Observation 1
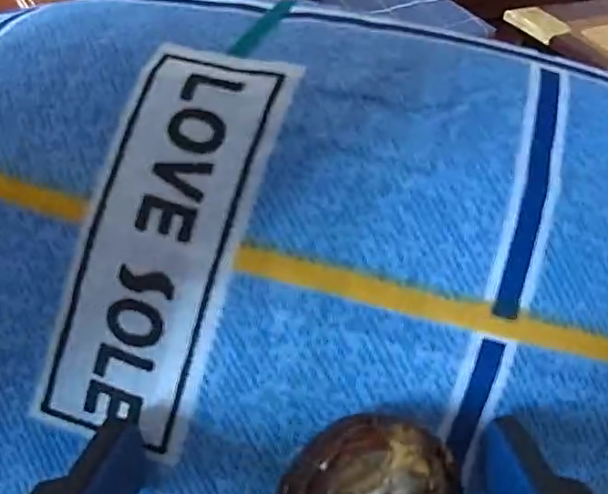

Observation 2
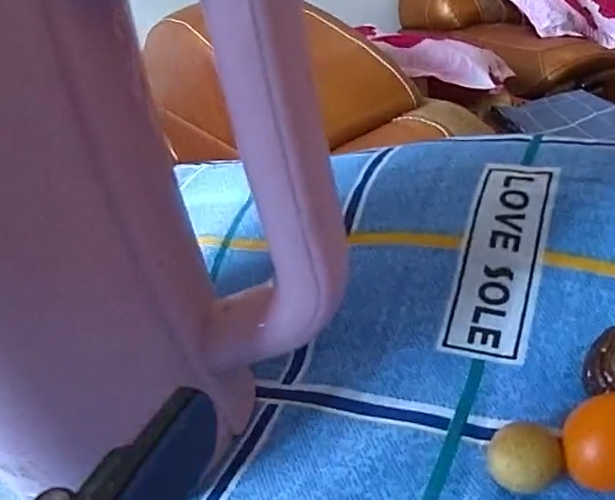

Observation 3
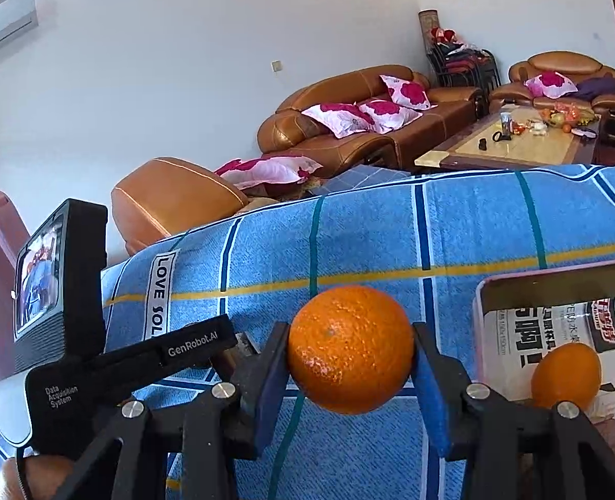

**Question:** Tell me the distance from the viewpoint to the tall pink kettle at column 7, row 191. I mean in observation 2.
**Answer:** 0.117 m, roughly.

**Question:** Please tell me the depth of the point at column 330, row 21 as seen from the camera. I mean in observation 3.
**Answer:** Somewhere near 2.453 m.

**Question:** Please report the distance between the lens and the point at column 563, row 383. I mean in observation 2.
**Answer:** Approximately 0.182 m.

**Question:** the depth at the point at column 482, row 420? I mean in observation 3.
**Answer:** The depth is 0.058 m.

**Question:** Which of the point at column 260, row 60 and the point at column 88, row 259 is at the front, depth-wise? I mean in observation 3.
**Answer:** The point at column 88, row 259 sits closer.

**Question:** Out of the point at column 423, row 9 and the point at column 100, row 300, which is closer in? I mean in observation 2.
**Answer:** The point at column 100, row 300 is closer.

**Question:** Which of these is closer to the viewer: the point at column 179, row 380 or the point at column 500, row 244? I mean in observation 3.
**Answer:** The point at column 500, row 244 is nearer.

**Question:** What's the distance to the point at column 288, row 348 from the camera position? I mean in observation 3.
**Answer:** 0.104 m from the camera.

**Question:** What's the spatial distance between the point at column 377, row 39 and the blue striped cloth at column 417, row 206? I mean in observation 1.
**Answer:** It's about 0.048 m.

